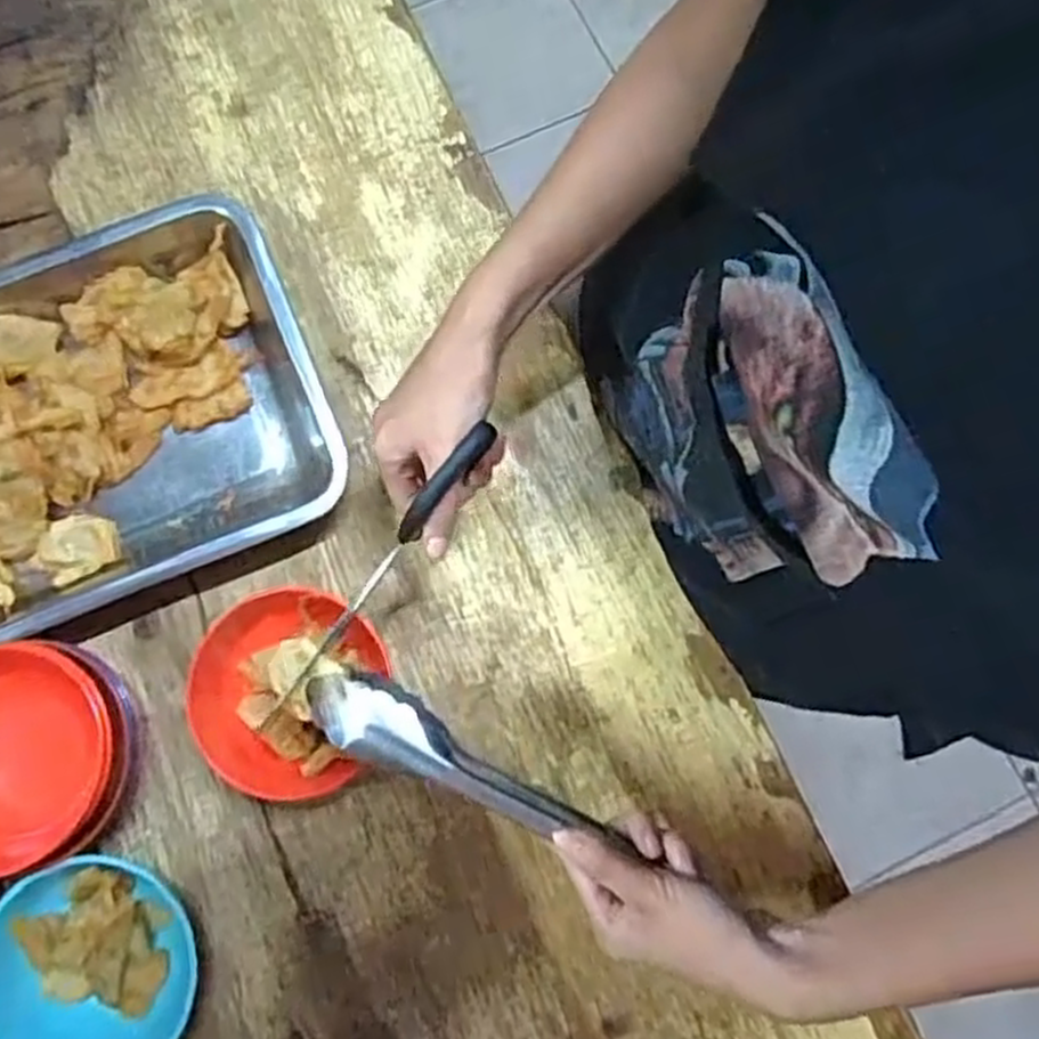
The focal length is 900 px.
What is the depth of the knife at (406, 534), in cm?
44.8
